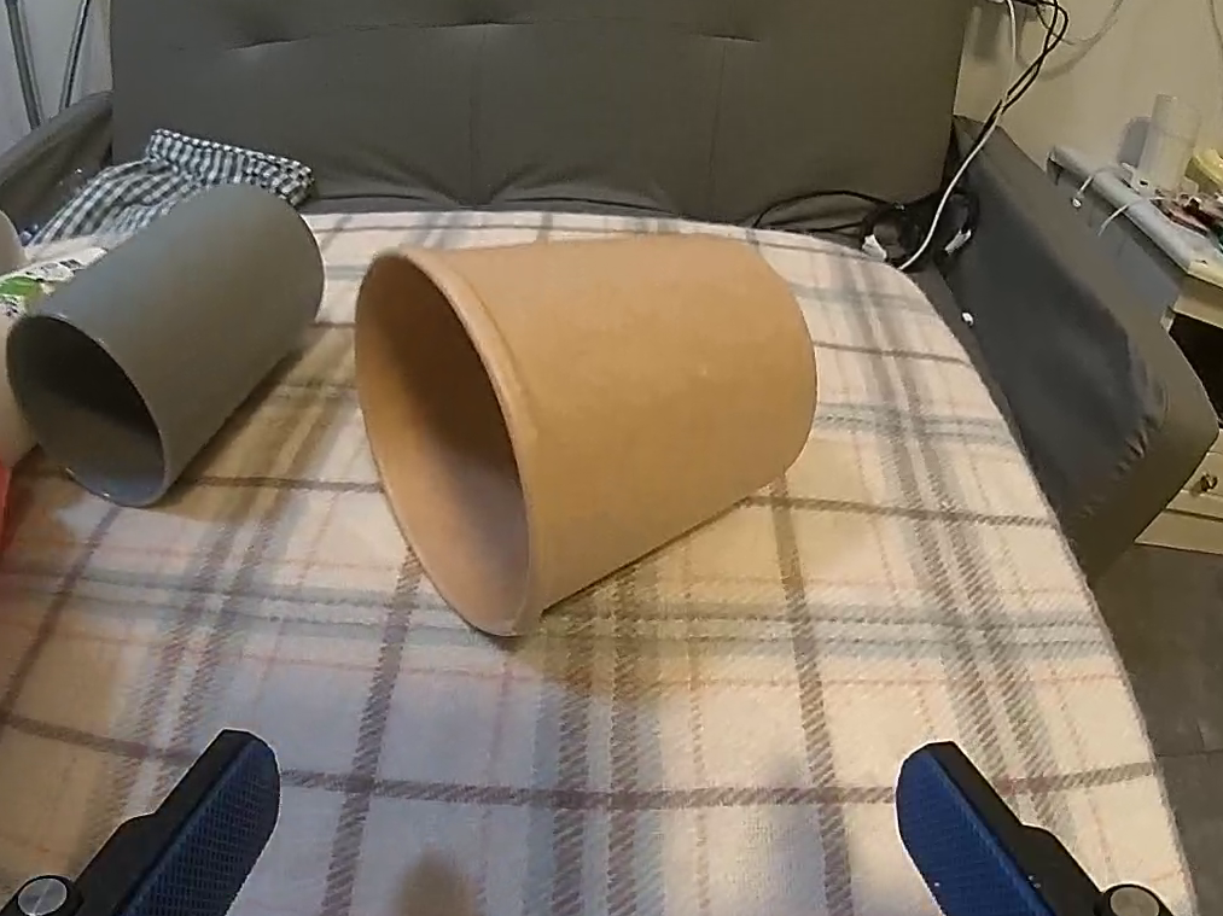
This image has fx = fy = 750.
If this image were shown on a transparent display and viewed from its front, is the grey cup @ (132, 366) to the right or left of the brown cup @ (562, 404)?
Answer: left
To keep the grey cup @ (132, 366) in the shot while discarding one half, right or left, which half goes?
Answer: right
